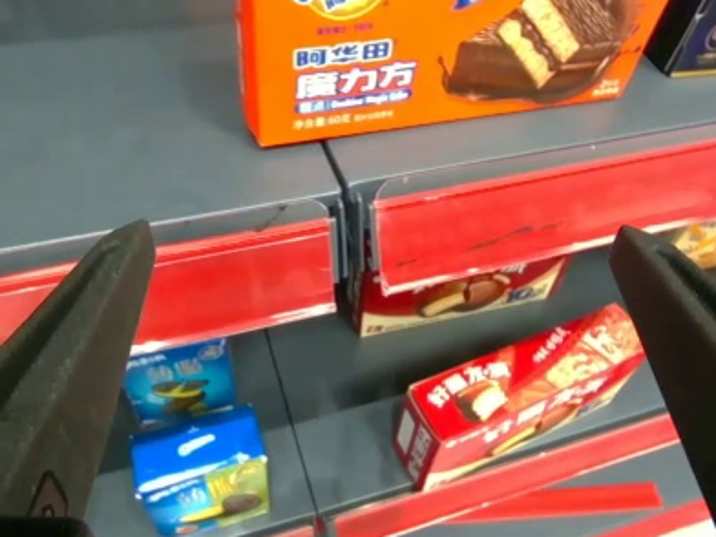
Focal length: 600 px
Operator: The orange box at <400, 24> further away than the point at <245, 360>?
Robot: No.
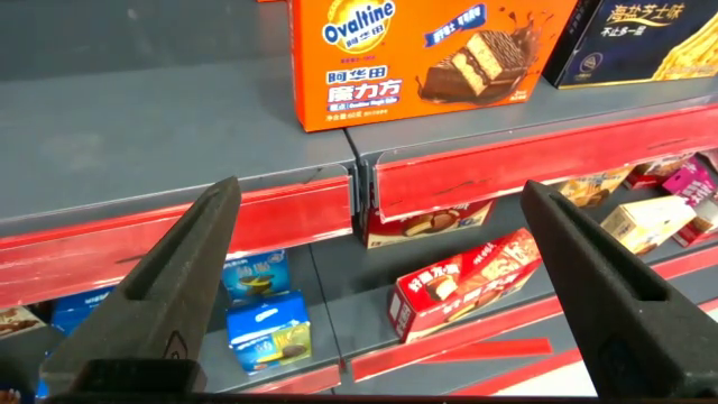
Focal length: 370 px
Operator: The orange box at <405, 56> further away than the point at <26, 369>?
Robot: No.
